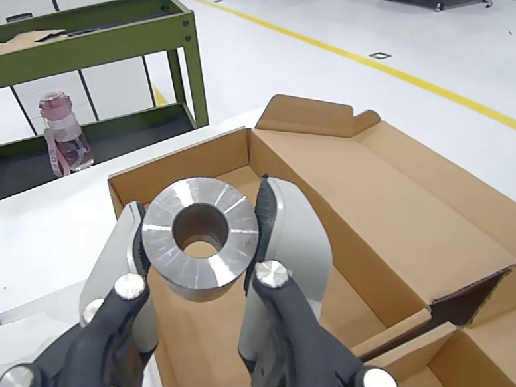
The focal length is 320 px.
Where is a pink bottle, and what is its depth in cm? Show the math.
Location: (71, 152)
Endpoints: (46, 138), (80, 126)
Size in the image = √((80 − 46)² + (138 − 126)²) = 36 px
Real size ≈ 9.2 cm
Distance = focal length × real size / size in the image = 320 × 9.2 / 36 = 81.8 cm
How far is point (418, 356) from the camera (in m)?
0.23
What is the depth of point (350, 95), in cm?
181.0
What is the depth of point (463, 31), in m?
2.37
